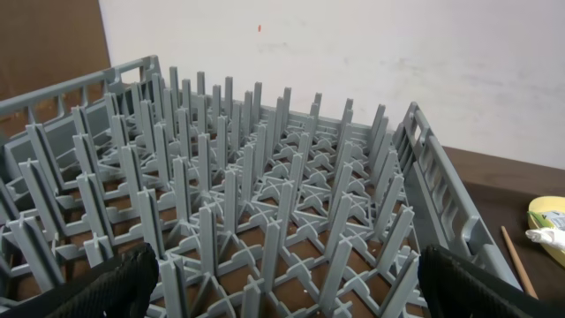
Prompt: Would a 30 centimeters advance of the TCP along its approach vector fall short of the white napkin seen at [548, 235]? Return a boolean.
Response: False

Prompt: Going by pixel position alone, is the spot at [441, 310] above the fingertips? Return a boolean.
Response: False.

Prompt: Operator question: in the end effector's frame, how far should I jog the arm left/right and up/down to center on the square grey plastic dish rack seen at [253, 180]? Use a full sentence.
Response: Aligning the claw with the square grey plastic dish rack seen at [253, 180] in the end effector's frame takes 3.8 centimeters to the left and 10.6 centimeters down.

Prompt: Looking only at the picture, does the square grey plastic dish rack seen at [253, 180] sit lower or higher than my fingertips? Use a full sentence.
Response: In the picture, the square grey plastic dish rack seen at [253, 180] appears higher than the fingertips.

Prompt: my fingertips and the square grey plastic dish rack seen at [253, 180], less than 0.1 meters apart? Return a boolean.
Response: False

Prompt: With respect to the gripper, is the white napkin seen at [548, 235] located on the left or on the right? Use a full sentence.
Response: Relative to the end effector, the white napkin seen at [548, 235] falls on the right.

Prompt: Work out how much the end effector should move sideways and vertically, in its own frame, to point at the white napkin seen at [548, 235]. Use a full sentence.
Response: To line the gripper up with the white napkin seen at [548, 235] in its own frame, it should move 30.0 centimeters to the right and 14.7 centimeters down.

